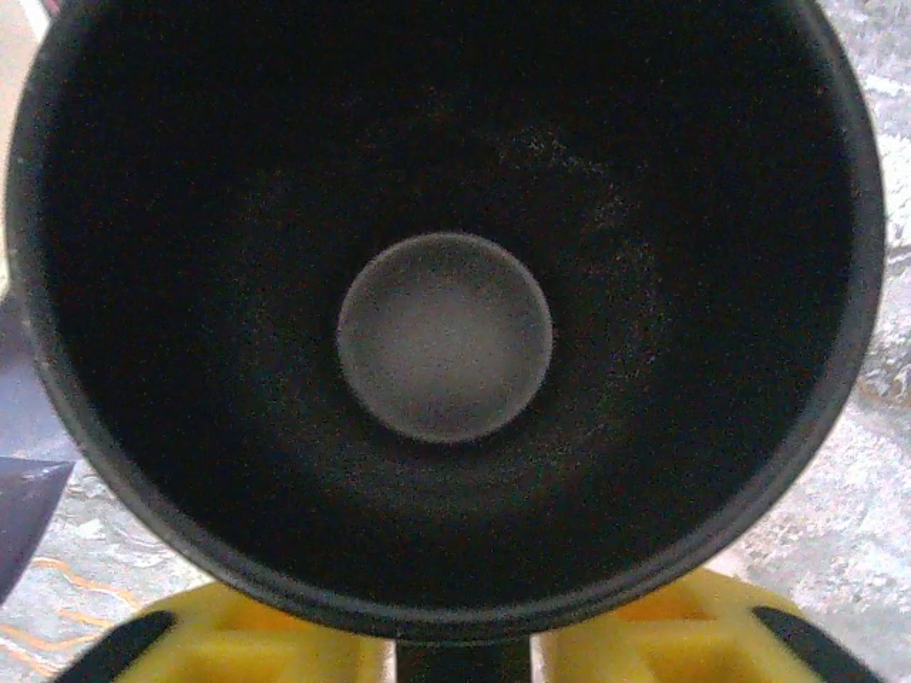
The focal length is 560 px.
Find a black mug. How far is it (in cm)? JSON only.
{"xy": [447, 313], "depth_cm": 14.3}
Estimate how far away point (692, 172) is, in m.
0.083
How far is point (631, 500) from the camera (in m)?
0.068
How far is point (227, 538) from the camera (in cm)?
5.1
